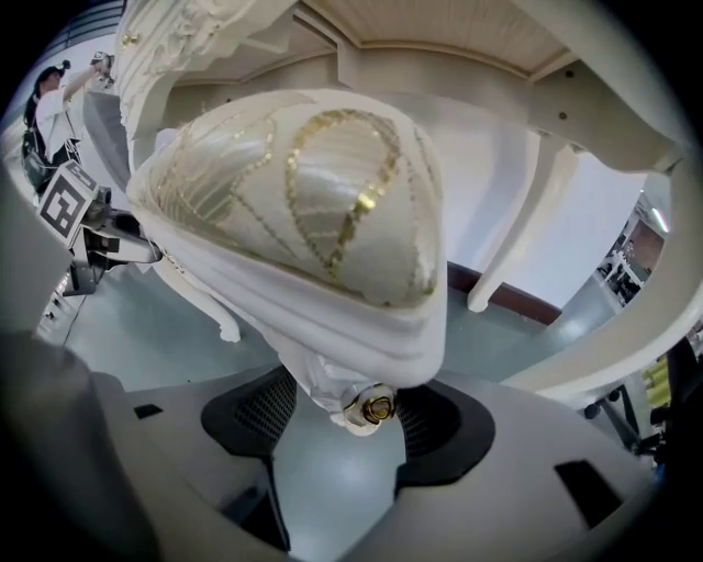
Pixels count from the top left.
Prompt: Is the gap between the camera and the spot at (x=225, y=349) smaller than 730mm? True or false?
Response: True.

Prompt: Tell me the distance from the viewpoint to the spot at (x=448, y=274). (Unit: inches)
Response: ~21.5in.

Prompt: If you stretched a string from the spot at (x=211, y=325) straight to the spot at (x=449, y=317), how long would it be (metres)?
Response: ~0.740m.

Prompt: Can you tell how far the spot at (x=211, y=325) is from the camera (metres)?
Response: ~0.411m.

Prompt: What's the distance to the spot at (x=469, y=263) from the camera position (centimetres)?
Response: ~49.5cm.

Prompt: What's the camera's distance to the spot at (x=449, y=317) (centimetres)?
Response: ~47.8cm.

